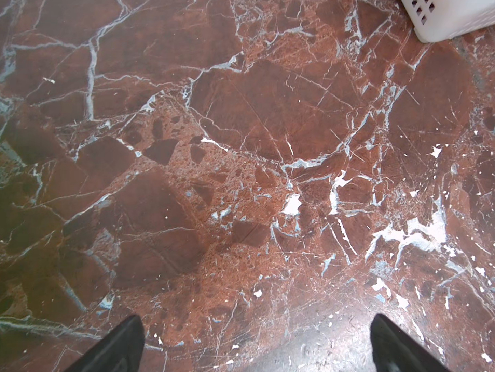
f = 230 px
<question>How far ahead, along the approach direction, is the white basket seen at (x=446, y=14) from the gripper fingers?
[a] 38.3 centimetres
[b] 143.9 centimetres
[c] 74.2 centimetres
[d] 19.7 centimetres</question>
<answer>[d] 19.7 centimetres</answer>
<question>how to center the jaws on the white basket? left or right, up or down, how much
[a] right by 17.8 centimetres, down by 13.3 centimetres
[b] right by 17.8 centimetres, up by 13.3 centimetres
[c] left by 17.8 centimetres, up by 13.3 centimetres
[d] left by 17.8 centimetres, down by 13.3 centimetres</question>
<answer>[b] right by 17.8 centimetres, up by 13.3 centimetres</answer>
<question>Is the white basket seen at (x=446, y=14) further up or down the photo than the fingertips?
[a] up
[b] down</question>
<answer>[a] up</answer>
